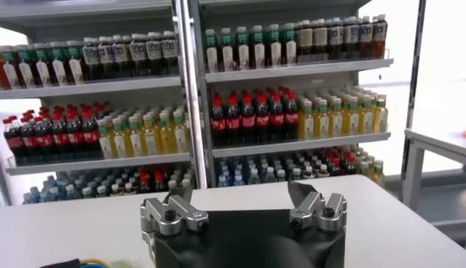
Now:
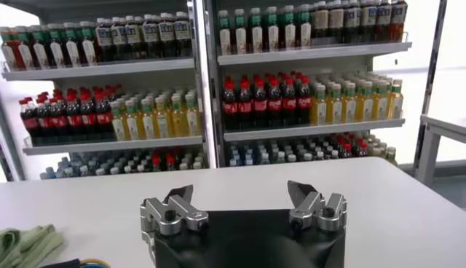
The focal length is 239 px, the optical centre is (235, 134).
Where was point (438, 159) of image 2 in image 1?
[424, 171]
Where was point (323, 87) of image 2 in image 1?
[310, 103]
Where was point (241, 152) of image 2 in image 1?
[230, 168]
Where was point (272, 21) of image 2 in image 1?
[258, 39]
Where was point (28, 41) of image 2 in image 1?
[14, 60]
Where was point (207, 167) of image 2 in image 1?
[197, 183]
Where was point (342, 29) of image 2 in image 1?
[326, 46]
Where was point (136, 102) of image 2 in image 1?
[124, 119]
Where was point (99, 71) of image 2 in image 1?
[86, 89]
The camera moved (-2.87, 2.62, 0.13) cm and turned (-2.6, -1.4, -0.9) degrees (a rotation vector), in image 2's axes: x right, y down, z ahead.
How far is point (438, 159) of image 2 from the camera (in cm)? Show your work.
In image 1: (424, 171)
Lens distortion: small
Without the rotation = (424, 171) rotated by (2.6, 1.4, 0.9) degrees = (432, 164)
Disparity in x = 432 - 438 = -6 px, too small to triangulate
Depth by eye ≈ 192.5 cm
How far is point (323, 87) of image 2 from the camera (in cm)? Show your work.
In image 1: (310, 103)
Lens distortion: small
Without the rotation = (310, 103) rotated by (2.6, 1.4, 0.9) degrees = (318, 93)
Disparity in y = 93 - 87 = 6 px, too small to triangulate
Depth by eye ≈ 113.3 cm
